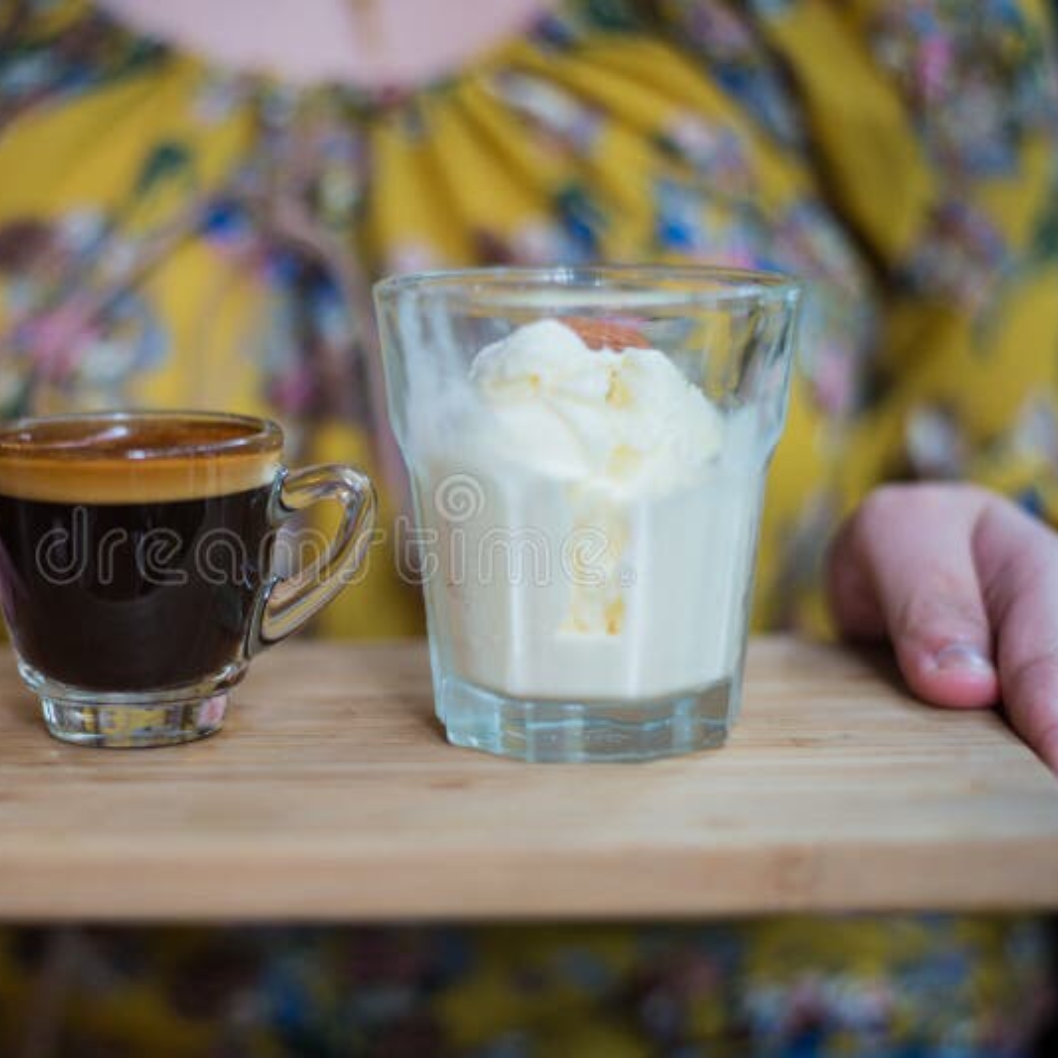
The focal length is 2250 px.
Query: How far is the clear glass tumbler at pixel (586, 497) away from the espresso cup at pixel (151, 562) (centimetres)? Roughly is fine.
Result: 9cm
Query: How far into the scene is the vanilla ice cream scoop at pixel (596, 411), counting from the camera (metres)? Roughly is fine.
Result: 0.43m
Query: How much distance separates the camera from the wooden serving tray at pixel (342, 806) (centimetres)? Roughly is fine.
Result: 42cm
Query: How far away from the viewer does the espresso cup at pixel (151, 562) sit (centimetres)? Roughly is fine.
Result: 44cm
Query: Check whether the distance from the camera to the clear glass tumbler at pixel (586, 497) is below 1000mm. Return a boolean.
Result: true
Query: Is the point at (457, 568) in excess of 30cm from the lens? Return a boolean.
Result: true
